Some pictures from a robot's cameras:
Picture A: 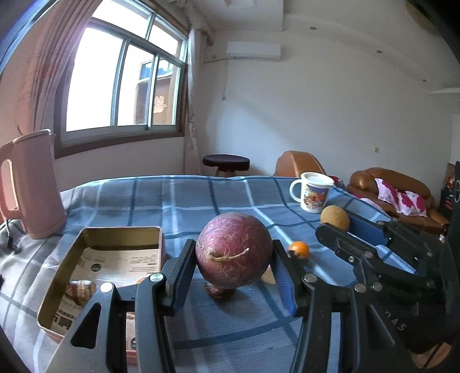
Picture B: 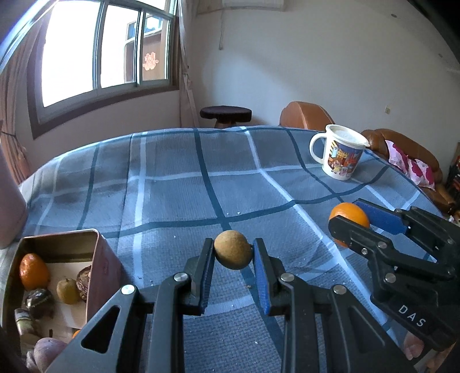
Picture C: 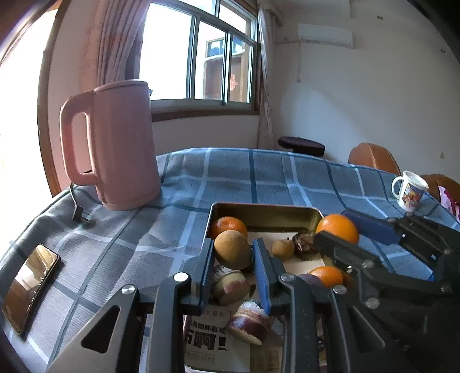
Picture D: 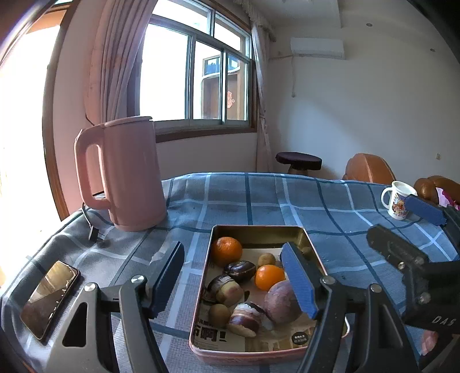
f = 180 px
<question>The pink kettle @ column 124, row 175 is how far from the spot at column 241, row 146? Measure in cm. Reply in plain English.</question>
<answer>Roughly 197.8 centimeters.</answer>
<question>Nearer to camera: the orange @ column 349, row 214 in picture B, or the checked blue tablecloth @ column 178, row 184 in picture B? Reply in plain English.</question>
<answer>The orange sits closer.</answer>
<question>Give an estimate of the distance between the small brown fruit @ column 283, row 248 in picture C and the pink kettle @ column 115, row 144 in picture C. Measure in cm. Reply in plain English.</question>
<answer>Around 29.6 centimeters.</answer>
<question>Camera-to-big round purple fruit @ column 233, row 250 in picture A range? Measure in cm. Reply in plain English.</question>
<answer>Maybe 8.9 centimeters.</answer>
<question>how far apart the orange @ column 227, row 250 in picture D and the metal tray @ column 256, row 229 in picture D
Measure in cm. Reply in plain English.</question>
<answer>Looks like 6.4 centimeters.</answer>
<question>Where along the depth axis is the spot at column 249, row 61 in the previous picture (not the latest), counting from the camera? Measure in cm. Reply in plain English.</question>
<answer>181.9 centimeters or so.</answer>
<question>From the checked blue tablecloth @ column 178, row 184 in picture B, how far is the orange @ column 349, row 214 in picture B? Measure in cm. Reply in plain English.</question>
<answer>Around 22.9 centimeters, point to point.</answer>
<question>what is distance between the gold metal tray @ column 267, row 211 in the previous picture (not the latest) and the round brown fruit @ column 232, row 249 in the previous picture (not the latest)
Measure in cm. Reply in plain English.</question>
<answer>About 14.0 centimeters apart.</answer>
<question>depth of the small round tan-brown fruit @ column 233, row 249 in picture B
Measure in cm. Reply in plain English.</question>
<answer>Somewhere near 10.5 centimeters.</answer>
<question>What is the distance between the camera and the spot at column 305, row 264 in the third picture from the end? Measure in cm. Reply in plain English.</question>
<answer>Roughly 16.5 centimeters.</answer>
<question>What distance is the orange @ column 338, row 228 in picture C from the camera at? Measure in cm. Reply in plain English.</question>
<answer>Approximately 11.4 centimeters.</answer>
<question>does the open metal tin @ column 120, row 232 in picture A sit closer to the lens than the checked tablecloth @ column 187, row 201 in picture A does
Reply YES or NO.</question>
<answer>YES</answer>
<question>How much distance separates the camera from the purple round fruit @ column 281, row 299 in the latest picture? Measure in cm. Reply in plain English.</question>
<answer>The camera is 15.1 centimeters from the purple round fruit @ column 281, row 299 in the latest picture.</answer>
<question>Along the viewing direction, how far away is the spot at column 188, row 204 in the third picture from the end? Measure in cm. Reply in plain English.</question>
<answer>About 23.2 centimeters.</answer>
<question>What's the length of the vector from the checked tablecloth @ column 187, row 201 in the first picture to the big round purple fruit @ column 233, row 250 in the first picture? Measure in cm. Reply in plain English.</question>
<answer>Close to 36.0 centimeters.</answer>
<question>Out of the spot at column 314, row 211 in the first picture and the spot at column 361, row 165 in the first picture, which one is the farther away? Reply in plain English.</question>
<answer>Looks like the spot at column 361, row 165 in the first picture.</answer>
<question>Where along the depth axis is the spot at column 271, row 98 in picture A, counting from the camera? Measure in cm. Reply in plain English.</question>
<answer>It's roughly 221.3 centimeters from the lens.</answer>
